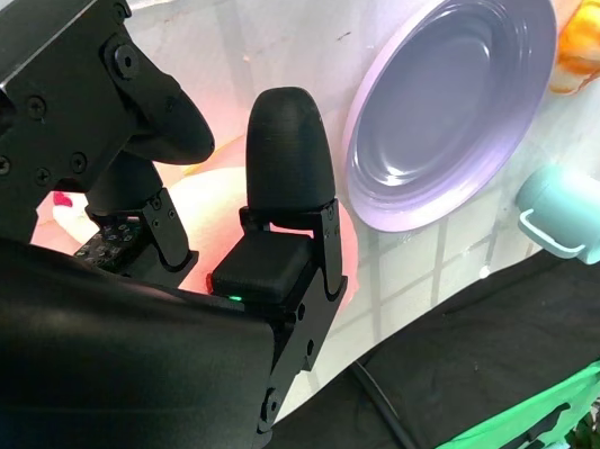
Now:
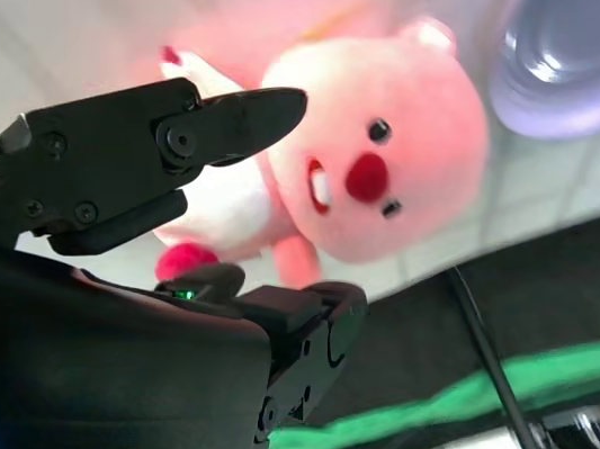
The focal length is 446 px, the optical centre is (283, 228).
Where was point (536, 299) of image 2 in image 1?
[438, 382]
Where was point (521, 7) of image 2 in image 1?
[357, 131]
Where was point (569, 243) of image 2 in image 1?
[450, 323]
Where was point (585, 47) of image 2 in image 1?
[412, 157]
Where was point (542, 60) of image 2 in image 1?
[383, 169]
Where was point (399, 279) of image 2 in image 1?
[310, 388]
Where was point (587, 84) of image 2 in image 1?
[421, 184]
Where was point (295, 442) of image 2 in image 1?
out of view
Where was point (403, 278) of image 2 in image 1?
[314, 386]
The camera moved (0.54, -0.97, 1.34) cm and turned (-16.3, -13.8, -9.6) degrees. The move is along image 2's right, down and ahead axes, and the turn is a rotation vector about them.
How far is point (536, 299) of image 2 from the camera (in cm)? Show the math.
Match in image 1: (438, 382)
Lens distortion: small
With the camera's turn undone = (438, 382) rotated by (16.3, 13.8, 9.6) degrees = (536, 292)
Disparity in y = 292 - 299 = -7 px, too small to triangulate
Estimated depth ≈ 79.2 cm
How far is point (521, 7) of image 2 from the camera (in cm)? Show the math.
Match in image 1: (357, 131)
Lens distortion: small
With the camera's turn undone = (357, 131) rotated by (16.3, 13.8, 9.6) degrees = (521, -2)
Disparity in y = -2 - 7 = -9 px, too small to triangulate
Estimated depth ≈ 24.5 cm
